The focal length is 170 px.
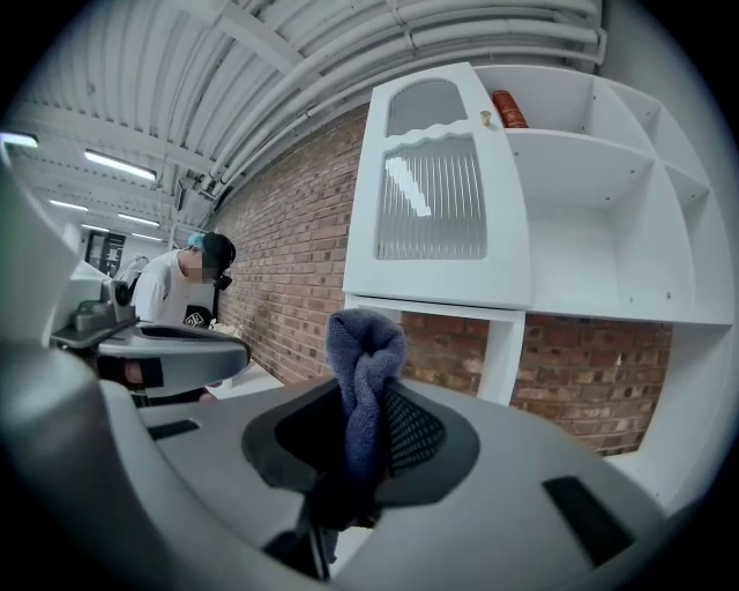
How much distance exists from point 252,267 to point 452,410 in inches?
59.90

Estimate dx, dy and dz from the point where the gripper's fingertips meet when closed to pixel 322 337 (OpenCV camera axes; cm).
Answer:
(-20.1, 15.1, 66.7)

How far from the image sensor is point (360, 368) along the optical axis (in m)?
0.096

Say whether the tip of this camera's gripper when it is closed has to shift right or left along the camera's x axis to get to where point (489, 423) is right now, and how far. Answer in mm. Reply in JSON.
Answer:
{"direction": "right", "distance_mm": 53}

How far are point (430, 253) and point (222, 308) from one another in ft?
7.043

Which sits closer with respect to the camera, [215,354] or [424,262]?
[215,354]

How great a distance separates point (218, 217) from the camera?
220.5 cm

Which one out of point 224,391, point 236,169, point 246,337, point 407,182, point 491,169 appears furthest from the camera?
point 236,169

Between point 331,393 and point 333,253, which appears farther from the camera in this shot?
point 333,253

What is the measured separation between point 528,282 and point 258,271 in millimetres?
1420

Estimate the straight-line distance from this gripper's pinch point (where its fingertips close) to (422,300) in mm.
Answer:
186

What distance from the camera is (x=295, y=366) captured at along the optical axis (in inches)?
33.92

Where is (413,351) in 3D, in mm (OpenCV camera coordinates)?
(155, 198, 566)

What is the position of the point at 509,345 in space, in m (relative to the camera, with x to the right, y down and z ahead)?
(0.202, 0.075, 0.204)

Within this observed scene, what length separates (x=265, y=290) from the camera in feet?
3.540

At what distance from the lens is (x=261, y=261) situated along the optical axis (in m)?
1.144

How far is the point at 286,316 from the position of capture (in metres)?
0.923

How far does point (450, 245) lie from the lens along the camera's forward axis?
0.794ft

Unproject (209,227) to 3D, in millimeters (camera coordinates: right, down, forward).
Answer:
(-3034, -1252, 2547)

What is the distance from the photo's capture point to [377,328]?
10.6 cm

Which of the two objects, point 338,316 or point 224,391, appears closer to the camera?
point 338,316

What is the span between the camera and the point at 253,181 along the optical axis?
1537mm

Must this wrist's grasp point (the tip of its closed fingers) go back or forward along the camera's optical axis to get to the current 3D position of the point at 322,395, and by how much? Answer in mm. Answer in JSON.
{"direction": "back", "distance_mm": 28}

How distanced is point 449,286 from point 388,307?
0.108 meters

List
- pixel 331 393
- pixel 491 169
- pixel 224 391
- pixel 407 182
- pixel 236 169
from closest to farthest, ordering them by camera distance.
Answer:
pixel 331 393 → pixel 491 169 → pixel 407 182 → pixel 224 391 → pixel 236 169

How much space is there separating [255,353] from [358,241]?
1233 millimetres

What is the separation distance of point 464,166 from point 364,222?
0.204 meters
